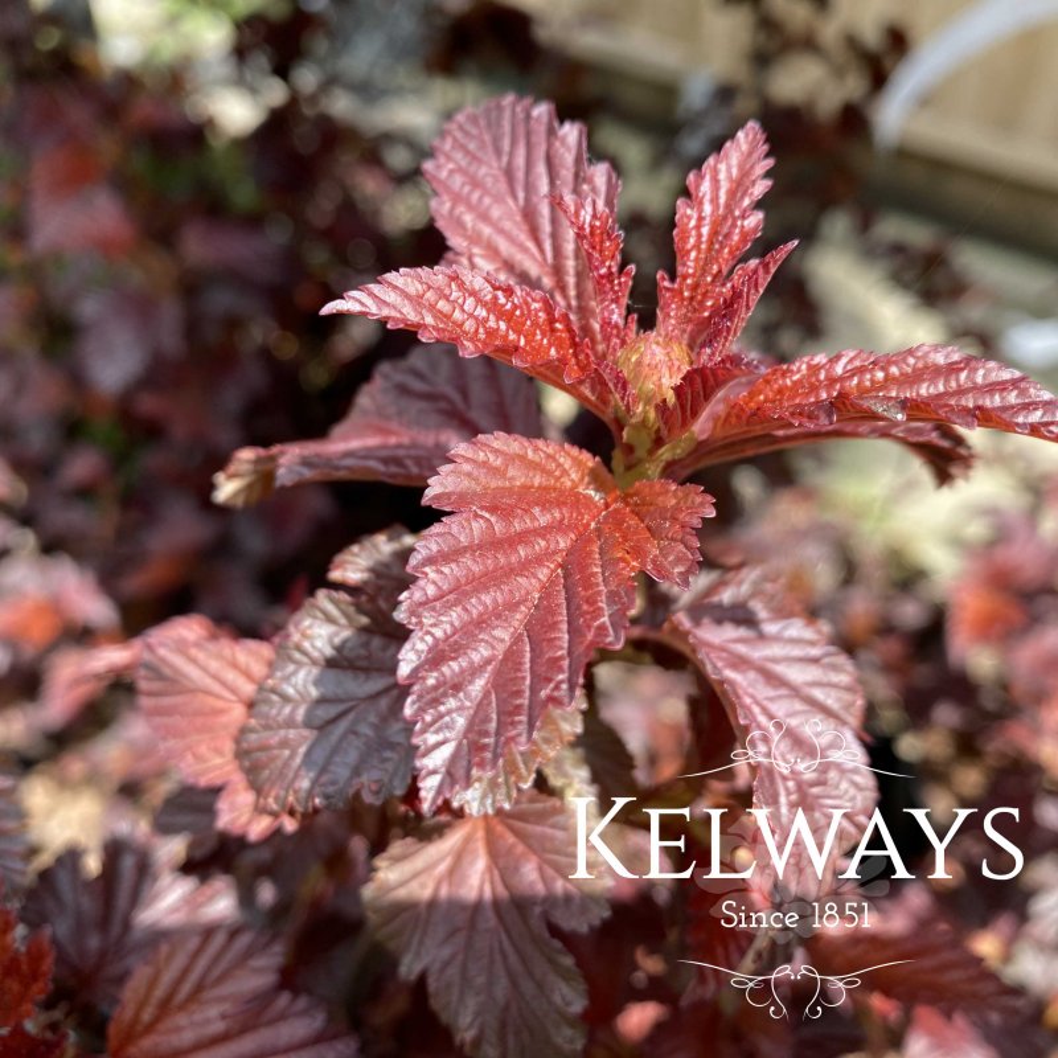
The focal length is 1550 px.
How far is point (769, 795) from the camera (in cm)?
25.0
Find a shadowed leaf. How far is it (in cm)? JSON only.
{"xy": [784, 709], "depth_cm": 25.7}
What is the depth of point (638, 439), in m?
0.261
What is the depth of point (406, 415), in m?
0.293
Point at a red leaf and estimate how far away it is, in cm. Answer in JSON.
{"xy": [525, 593], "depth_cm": 23.5}
